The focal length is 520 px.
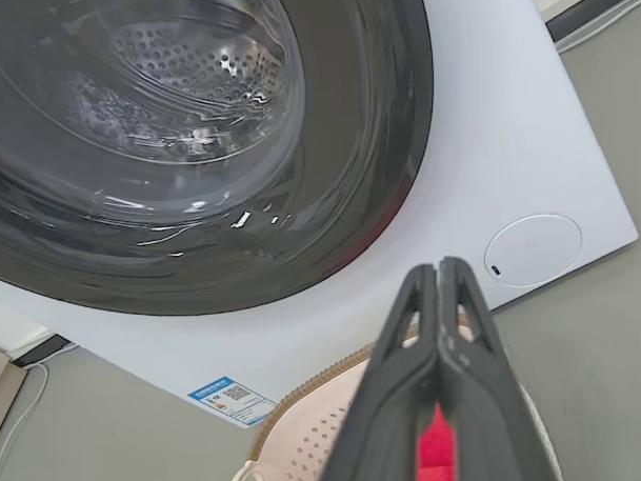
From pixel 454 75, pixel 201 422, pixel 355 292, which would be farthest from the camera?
pixel 201 422

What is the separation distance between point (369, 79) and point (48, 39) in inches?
9.89

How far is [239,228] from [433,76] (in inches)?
8.85

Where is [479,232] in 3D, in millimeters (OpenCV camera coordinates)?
(162, -7, 514)

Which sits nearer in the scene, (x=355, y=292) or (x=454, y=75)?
(x=454, y=75)

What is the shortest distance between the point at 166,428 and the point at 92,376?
0.314m

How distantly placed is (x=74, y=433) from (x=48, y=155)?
0.691 m

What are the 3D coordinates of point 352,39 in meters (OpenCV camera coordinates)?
(0.020, -0.134, 0.336)

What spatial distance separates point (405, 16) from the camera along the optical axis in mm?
341

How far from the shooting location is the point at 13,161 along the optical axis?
1.621 ft

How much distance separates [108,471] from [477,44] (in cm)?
84.4

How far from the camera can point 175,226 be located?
0.510m

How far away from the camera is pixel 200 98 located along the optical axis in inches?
17.73

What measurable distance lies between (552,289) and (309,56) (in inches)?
14.62

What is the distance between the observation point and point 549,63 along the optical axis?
0.382 metres

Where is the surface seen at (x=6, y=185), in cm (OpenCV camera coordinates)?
(-26.8, -5.0, 50.3)

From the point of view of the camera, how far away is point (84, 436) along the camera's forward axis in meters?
0.994

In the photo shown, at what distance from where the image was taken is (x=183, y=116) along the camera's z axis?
465 millimetres

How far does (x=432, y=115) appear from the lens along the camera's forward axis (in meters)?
0.410

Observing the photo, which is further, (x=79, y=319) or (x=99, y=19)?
(x=79, y=319)

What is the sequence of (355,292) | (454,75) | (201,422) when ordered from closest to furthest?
1. (454,75)
2. (355,292)
3. (201,422)

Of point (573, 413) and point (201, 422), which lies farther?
point (201, 422)

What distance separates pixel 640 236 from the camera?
1.638 feet
